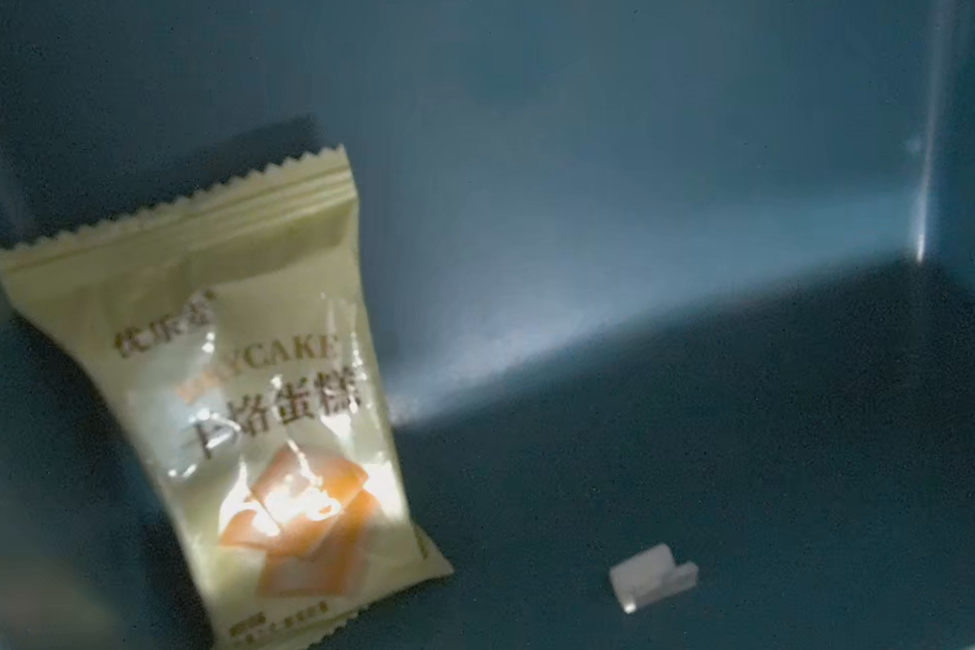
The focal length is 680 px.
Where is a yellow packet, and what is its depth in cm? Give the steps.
Position in the image: (201, 301)
Endpoints: (168, 203), (305, 647)
Apparent size = √((305 - 168)² + (647 - 203)²) = 465 px
Physical size ≈ 10.0 cm
Distance = focal length × physical size / apparent size = 680 × 10.0 / 465 = 14.6 cm
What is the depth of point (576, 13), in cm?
14.5
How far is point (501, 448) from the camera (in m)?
0.177
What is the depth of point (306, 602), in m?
0.162
